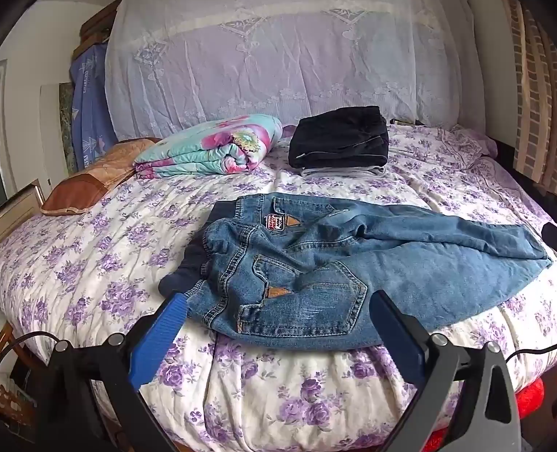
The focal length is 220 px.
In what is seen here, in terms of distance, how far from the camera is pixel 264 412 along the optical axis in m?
0.135

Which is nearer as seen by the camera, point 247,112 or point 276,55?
point 276,55

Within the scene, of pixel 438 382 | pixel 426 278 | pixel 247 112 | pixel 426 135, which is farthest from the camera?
pixel 247 112

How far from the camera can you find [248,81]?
0.810 m

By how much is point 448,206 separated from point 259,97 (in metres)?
0.824

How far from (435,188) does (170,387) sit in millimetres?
669

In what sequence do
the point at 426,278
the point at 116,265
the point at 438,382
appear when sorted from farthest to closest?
the point at 116,265 > the point at 426,278 > the point at 438,382

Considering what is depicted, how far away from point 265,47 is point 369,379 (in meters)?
1.065

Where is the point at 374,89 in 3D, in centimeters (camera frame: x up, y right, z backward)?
(55.9, 39.0, -72.4)

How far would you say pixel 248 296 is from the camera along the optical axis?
0.199 metres

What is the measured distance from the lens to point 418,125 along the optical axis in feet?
2.417

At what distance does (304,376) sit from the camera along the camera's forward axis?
16.0cm

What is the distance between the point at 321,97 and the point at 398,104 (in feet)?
1.078

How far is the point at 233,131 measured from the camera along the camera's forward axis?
590 millimetres

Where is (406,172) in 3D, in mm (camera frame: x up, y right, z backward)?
(164, 389, -586)

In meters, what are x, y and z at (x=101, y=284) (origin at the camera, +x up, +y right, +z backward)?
(-0.080, -0.249, -0.234)

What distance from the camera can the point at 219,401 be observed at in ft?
0.473

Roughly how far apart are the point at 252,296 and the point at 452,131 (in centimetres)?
107.7

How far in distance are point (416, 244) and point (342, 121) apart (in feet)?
1.383

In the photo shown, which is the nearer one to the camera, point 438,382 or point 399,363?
point 438,382

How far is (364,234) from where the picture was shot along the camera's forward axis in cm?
27.7

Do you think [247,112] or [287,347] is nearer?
[287,347]

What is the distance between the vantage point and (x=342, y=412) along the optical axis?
0.128 metres
